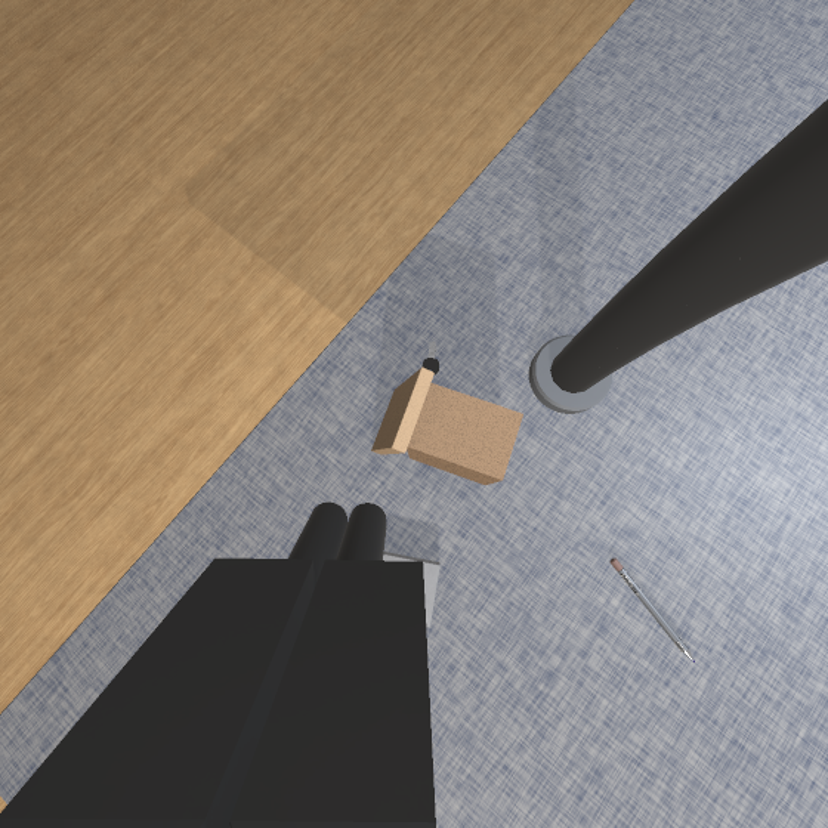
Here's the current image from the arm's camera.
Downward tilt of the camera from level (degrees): 78
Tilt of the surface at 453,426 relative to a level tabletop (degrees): 0
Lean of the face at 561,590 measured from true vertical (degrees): 90
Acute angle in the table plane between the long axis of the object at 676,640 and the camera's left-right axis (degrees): 54
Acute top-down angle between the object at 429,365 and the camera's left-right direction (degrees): 83
